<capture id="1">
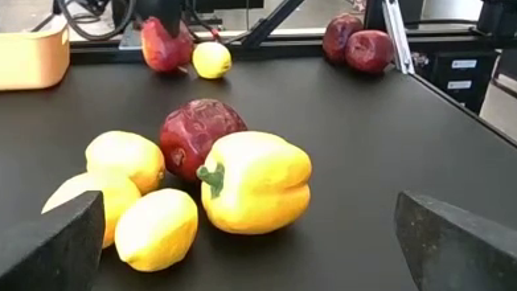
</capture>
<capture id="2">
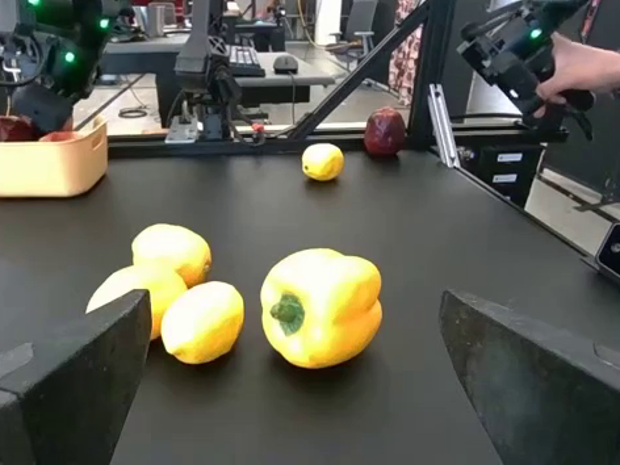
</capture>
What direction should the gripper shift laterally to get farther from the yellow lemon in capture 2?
Right.
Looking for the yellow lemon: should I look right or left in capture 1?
Left.
